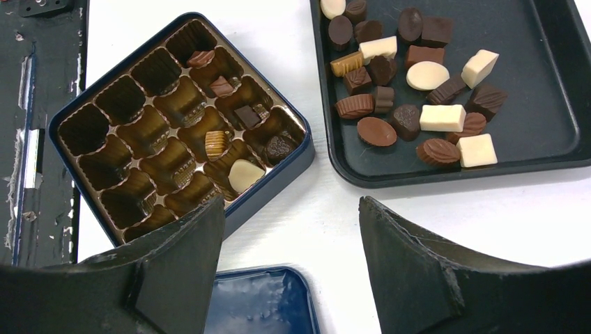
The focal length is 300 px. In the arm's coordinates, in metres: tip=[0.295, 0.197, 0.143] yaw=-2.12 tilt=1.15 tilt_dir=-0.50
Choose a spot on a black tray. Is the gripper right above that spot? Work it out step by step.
Black tray: at (528, 29)
Where the gripper would land: (306, 223)
Gap right in the picture ≈ 0.226 m
Gap up in the picture ≈ 0.192 m
Picture right, in the arm's axes = (cos(yaw), sin(yaw)) = (cos(-2.12), sin(-2.12)) = (-0.522, -0.853)
Picture up, in the arm's axes = (-sin(yaw), cos(yaw)) = (0.853, -0.522)
Move = gap right * picture right + gap up * picture up = 0.226 * (-0.522, -0.853) + 0.192 * (0.853, -0.522) = (0.046, -0.293) m
New position = tip + move = (0.295, 0.197) + (0.046, -0.293) = (0.341, -0.096) m
Distance to move = sqrt(0.046^2 + (-0.293)^2) = 0.297 m
Lined up (within 0.02 m)? 0.297 >= 0.02, so no
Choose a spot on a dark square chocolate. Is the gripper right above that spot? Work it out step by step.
Dark square chocolate: at (438, 26)
Where the gripper would land: (306, 223)
Gap right in the picture ≈ 0.133 m
Gap up in the picture ≈ 0.191 m
Picture right, in the arm's axes = (cos(yaw), sin(yaw)) = (cos(-2.12), sin(-2.12)) = (-0.522, -0.853)
Picture up, in the arm's axes = (-sin(yaw), cos(yaw)) = (0.853, -0.522)
Move = gap right * picture right + gap up * picture up = 0.133 * (-0.522, -0.853) + 0.191 * (0.853, -0.522) = (0.093, -0.213) m
New position = tip + move = (0.295, 0.197) + (0.093, -0.213) = (0.388, -0.016) m
Distance to move = sqrt(0.093^2 + (-0.213)^2) = 0.232 m
Lined up (within 0.02 m)? 0.232 >= 0.02, so no
